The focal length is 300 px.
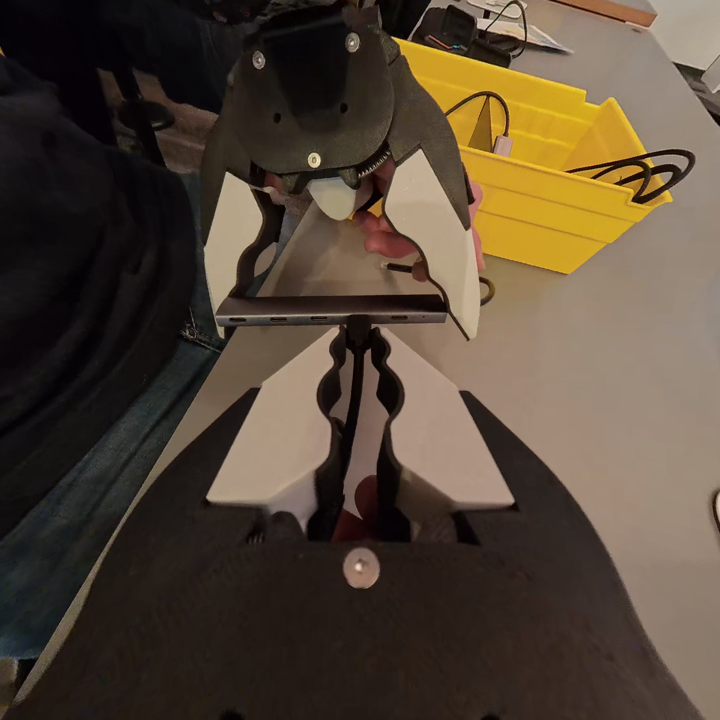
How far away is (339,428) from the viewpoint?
21.9 centimetres

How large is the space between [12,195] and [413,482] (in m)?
0.26

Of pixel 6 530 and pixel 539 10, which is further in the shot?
pixel 539 10

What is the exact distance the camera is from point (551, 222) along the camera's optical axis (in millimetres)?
294

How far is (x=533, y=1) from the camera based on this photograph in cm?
105.0

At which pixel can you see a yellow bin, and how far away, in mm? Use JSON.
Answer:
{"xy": [545, 218], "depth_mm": 291}

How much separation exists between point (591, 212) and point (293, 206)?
367 mm

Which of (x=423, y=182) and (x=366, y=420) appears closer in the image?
(x=423, y=182)

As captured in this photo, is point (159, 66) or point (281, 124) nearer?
point (281, 124)

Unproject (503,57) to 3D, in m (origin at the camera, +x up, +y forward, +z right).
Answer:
(0.476, 0.475, 0.225)

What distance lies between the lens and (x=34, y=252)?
0.18 m

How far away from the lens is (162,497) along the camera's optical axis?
2.51 inches

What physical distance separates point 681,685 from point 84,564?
0.38 metres

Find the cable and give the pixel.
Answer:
[356, 389]

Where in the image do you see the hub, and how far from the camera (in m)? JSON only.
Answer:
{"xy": [331, 313], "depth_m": 0.158}

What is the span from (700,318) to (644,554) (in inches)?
11.76

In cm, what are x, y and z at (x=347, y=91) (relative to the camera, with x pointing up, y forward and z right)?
(11.2, 12.6, -0.5)

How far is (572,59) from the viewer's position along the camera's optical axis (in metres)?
0.78

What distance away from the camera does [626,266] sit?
1.235 feet

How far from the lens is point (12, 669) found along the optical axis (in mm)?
584
